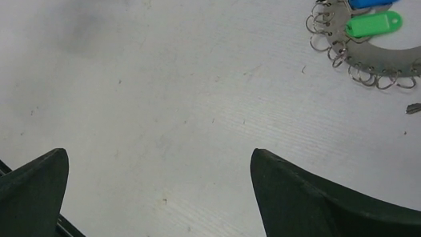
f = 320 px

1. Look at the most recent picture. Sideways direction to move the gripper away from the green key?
Left
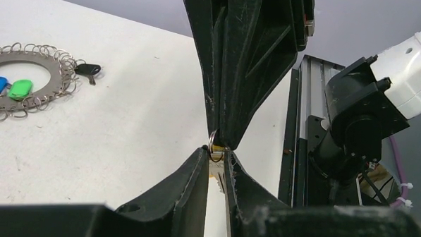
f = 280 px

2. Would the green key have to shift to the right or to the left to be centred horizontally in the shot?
Right
